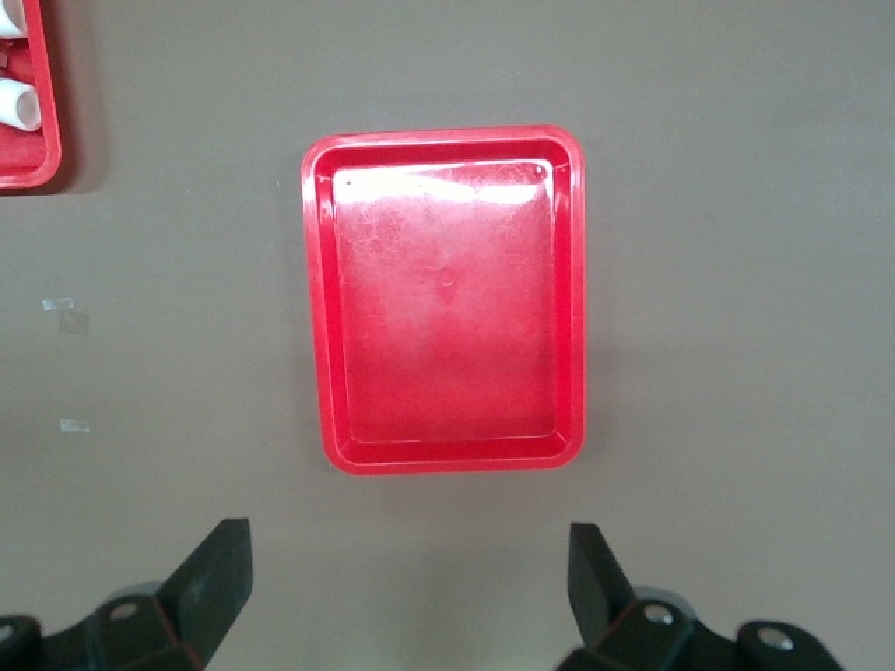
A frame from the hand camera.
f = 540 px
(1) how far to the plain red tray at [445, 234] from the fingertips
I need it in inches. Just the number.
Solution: 16.2
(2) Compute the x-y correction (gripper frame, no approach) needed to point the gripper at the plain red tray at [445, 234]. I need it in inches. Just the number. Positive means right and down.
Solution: 0.3, -4.7
